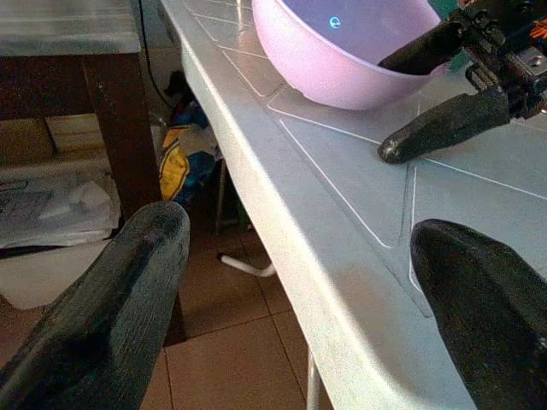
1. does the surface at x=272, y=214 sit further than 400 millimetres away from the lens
no
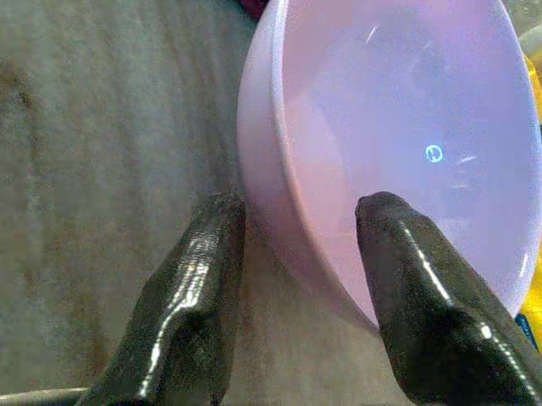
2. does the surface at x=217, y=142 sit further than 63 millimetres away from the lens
yes
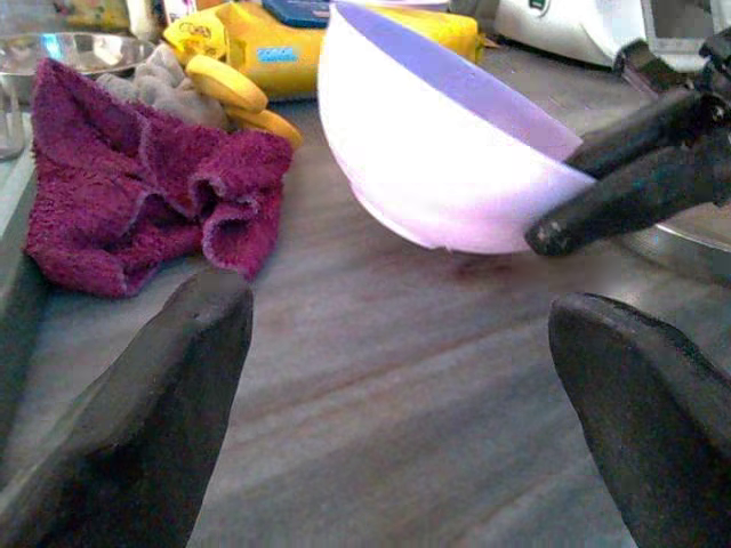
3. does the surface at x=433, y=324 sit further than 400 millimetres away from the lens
no
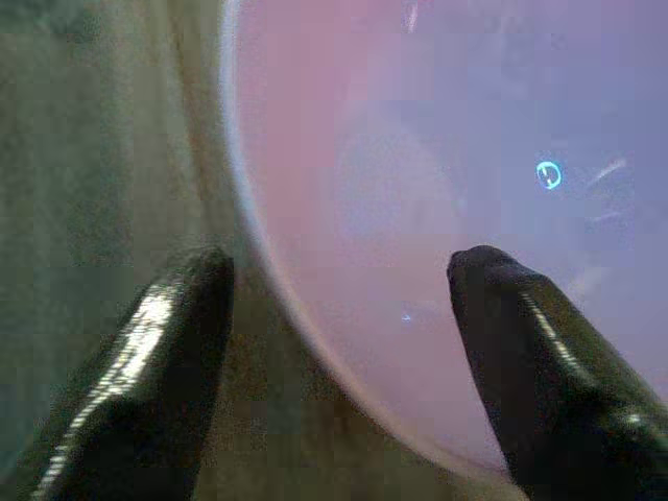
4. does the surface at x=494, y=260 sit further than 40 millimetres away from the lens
yes
